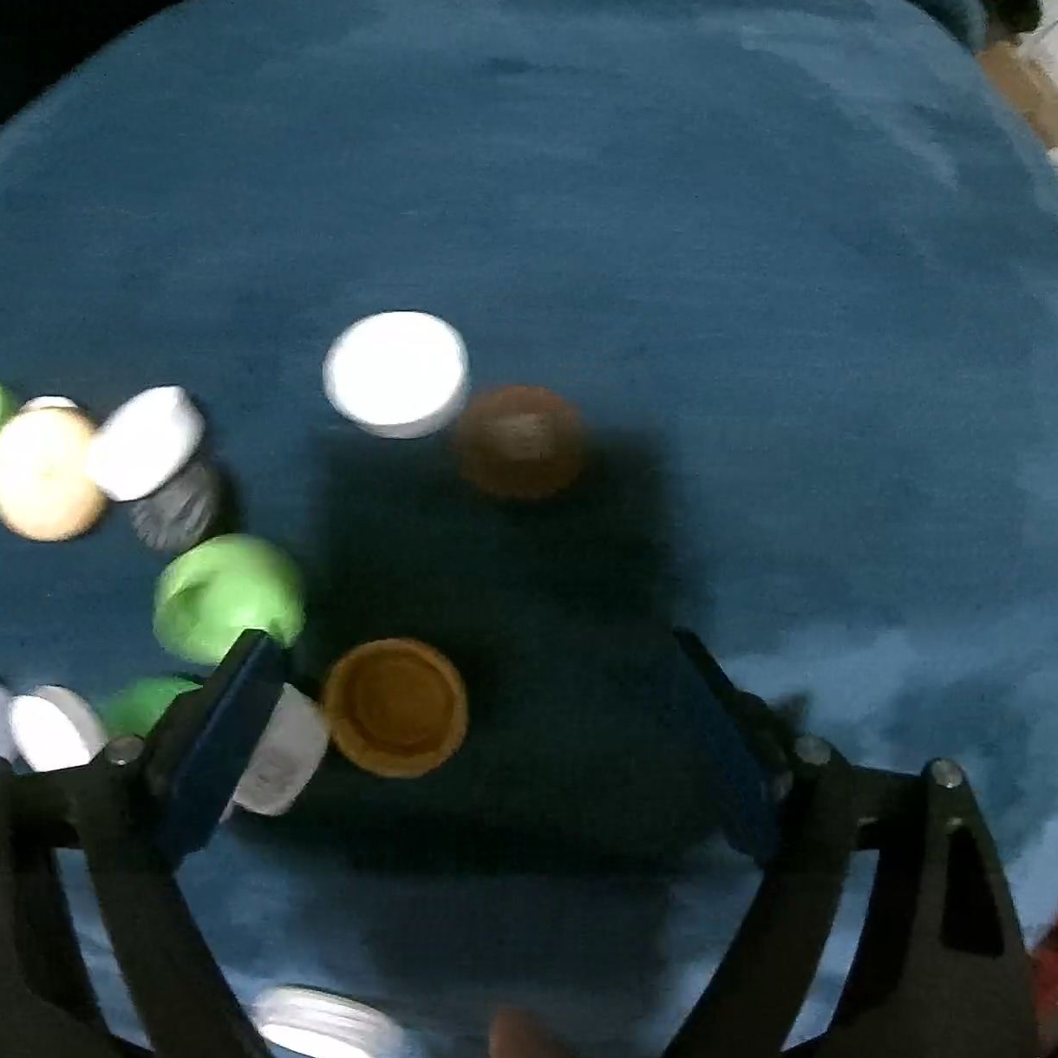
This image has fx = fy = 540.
Seen by the camera, which item is not farther left, the white cap located at column 397, row 374 or the green cap located at column 228, row 599?
the white cap
To crop this photo so the green cap located at column 228, row 599 is cut out but the upturned tan cap located at column 397, row 716 stays in, which side should be trimmed: left or right?
left
